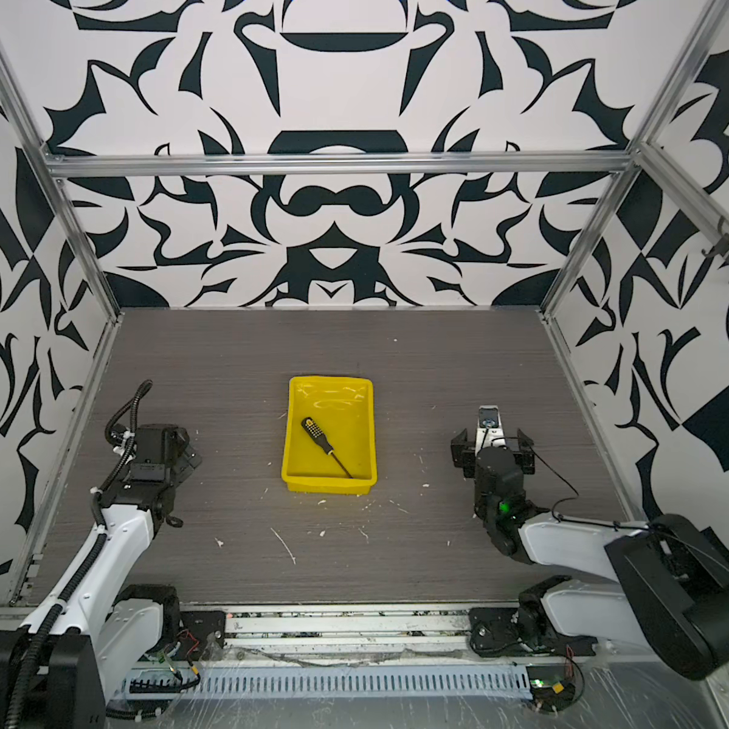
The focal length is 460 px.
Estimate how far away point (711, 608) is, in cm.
43.5
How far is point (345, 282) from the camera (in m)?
1.22
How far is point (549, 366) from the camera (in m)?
1.14
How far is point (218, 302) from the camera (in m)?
1.26
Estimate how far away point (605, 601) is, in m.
0.55
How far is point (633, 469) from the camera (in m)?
0.96
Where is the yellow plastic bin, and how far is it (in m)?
(329, 447), 0.958 m
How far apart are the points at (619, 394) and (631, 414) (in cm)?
6.3
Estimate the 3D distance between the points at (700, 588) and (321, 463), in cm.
60.9
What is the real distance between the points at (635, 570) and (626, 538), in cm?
4.8
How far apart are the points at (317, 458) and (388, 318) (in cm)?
49.1
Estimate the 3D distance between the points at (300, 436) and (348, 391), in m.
0.15
